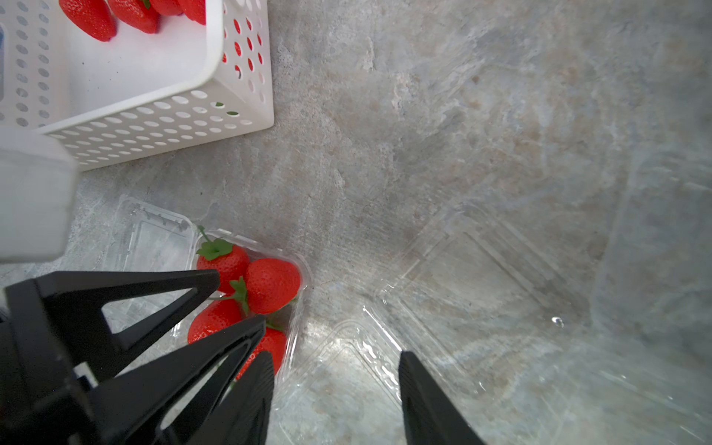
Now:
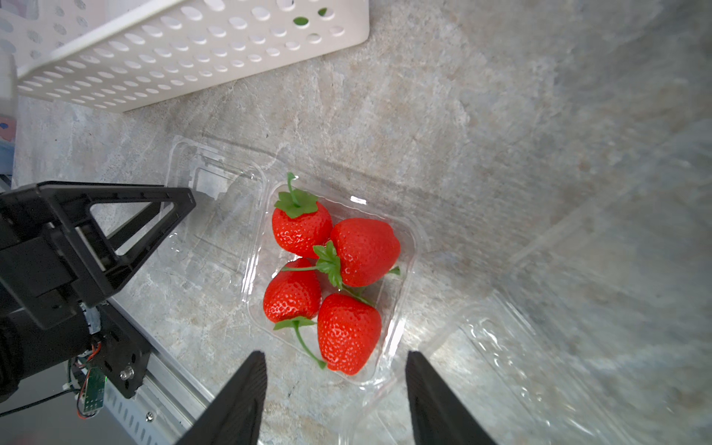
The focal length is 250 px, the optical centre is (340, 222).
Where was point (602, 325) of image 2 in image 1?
[440, 329]
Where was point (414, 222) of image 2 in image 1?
[312, 259]
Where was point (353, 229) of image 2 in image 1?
[260, 267]
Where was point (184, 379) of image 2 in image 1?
hidden
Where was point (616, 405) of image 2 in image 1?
[456, 391]
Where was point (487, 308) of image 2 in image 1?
[367, 325]
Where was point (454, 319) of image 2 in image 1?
[345, 337]
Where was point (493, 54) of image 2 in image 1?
[356, 139]
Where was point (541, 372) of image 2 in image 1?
hidden
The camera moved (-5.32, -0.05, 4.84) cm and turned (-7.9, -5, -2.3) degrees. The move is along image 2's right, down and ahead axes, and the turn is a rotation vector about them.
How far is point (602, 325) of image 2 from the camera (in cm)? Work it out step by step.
Same point in image 1: (440, 329)
Lens distortion: small
Without the rotation = (440, 329) rotated by (7.9, 5, 2.3) degrees = (457, 298)
Disparity in x = 457 - 602 = -145 px
Pixels from centre = 457 - 340 = 117 px
Depth = (focal length * move right - pixels from centre * move ahead) / disparity = (250 * (-5.32) - 117 * 4.84) / (-145) = (-1330 - 566.28) / (-145) = -1896.28 / (-145) = 13.1 cm
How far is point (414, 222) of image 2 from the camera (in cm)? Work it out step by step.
Same point in image 1: (312, 259)
Lens distortion: small
Without the rotation = (312, 259) rotated by (7.9, 5, 2.3) degrees = (333, 223)
Disparity in x = 333 - 414 = -81 px
Pixels from centre = 333 - 340 = -7 px
Depth = (focal length * move right - pixels from centre * move ahead) / disparity = (250 * (-5.32) - (-7) * 4.84) / (-81) = (-1330 - (-33.88)) / (-81) = -1296.12 / (-81) = 16.0 cm
